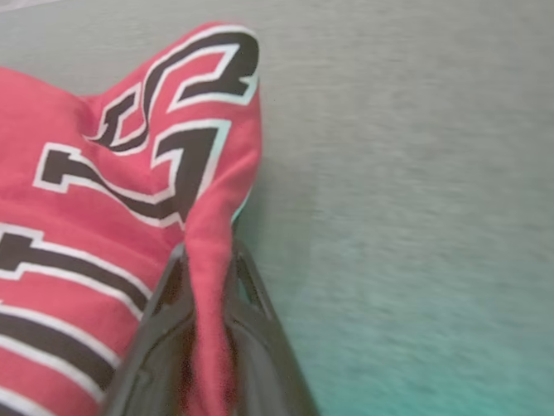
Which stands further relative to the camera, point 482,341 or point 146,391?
point 482,341

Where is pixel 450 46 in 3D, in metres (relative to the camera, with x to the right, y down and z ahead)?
(0.063, -0.059, 0.163)

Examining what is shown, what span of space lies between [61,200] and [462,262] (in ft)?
0.331

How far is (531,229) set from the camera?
11.1 cm

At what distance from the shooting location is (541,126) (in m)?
0.133

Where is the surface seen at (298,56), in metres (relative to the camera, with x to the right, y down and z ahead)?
(0.008, -0.061, 0.170)

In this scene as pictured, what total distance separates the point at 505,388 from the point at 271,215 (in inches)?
2.62

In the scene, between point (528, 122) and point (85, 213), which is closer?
point (85, 213)

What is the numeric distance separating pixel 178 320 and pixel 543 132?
0.390 ft

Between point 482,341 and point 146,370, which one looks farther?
point 482,341

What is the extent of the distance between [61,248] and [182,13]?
6.80 inches

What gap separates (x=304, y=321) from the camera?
10.0 centimetres

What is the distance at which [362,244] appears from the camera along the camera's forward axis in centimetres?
11.2

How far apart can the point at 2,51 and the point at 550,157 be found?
27.4 centimetres

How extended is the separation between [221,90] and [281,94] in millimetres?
59

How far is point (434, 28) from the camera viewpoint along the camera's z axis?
173mm

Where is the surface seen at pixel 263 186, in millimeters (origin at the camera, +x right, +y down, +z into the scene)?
(-4, -6, 127)

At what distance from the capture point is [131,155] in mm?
114

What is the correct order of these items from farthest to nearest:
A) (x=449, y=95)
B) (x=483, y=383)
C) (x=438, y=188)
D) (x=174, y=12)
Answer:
(x=174, y=12)
(x=449, y=95)
(x=438, y=188)
(x=483, y=383)

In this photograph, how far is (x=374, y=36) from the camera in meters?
0.173

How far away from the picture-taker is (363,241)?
11.2cm

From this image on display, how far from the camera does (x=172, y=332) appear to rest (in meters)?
0.071

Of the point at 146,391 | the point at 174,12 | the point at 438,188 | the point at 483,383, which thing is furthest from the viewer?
the point at 174,12
